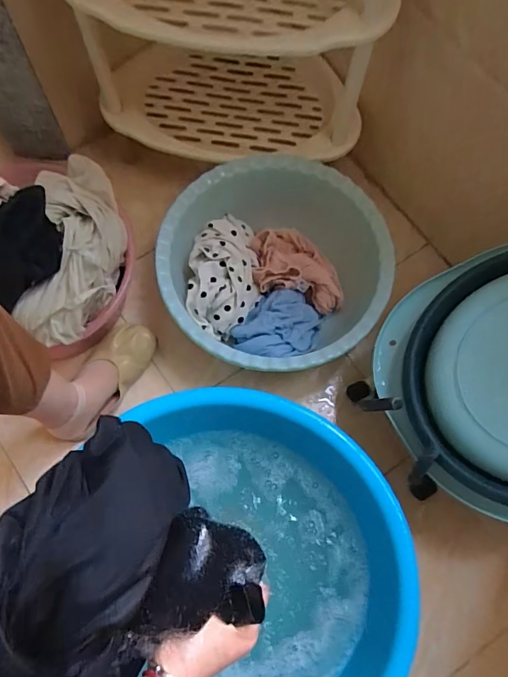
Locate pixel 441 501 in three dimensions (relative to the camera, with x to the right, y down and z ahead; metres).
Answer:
(0.315, 0.282, 0.687)

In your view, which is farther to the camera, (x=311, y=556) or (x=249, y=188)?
(x=249, y=188)

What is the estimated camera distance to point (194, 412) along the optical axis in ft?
1.926

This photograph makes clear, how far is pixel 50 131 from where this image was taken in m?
0.820

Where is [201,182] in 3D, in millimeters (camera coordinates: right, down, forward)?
(-92, -256, 794)

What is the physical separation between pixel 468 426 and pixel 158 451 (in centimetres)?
40.7

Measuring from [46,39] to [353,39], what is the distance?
1.687 feet

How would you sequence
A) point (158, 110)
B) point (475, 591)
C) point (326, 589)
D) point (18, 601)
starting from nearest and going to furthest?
point (18, 601)
point (326, 589)
point (475, 591)
point (158, 110)

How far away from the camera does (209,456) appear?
0.645 metres

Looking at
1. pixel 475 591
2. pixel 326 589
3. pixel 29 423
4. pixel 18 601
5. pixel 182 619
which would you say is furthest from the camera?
pixel 29 423

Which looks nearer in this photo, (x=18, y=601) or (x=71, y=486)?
(x=18, y=601)

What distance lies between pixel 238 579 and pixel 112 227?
0.553 meters

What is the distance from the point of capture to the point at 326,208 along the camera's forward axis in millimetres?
818

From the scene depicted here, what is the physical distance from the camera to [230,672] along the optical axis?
0.512m

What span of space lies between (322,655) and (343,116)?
860 mm

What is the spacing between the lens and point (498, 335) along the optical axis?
0.559 meters

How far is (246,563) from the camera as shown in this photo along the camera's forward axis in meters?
0.353

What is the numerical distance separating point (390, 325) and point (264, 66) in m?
0.598

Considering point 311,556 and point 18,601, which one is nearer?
point 18,601

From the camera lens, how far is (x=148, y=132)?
852 millimetres

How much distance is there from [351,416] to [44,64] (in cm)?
83.5

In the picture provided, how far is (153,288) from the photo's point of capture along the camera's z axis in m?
0.865

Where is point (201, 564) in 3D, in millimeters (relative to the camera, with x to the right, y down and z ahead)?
(-44, 192, 327)
